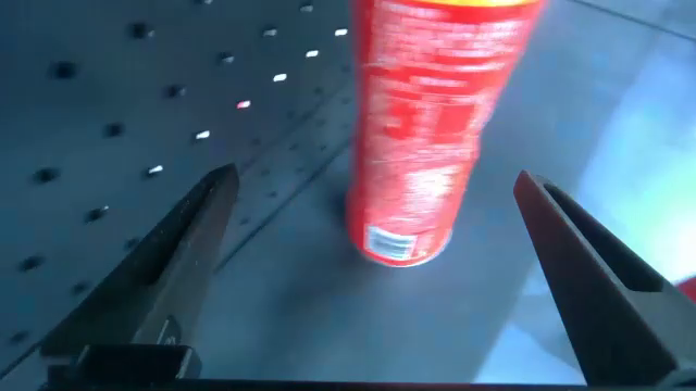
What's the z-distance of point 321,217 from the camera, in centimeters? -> Depth: 22.0 cm.
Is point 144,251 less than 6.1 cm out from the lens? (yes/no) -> no
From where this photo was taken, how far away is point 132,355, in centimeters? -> It's roughly 6.4 cm from the lens.
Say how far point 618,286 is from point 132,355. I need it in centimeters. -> It's about 10.1 cm.
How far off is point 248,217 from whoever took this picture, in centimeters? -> Estimated at 20.2 cm.
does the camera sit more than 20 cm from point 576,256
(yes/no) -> no
